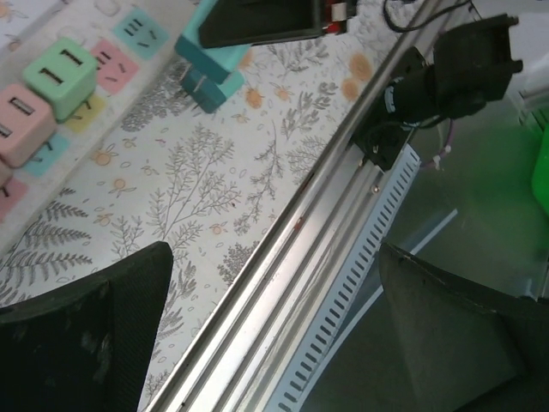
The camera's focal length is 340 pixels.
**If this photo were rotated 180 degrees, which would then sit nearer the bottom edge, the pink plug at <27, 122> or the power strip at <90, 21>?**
The power strip.

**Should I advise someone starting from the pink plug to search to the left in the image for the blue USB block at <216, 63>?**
No.

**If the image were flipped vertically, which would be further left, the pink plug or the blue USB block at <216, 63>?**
The pink plug.

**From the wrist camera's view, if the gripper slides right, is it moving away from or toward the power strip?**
Away from.

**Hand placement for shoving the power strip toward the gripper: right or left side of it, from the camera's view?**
Left.

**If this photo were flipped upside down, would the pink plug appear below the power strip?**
No.

